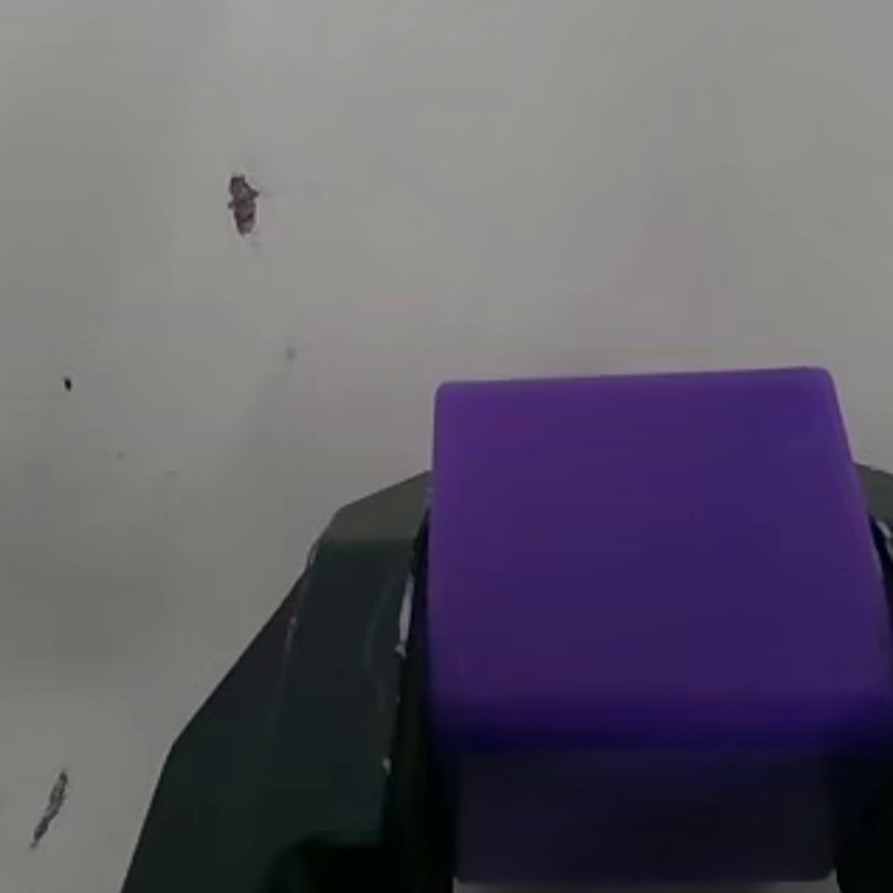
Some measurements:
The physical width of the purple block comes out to 2.8cm.
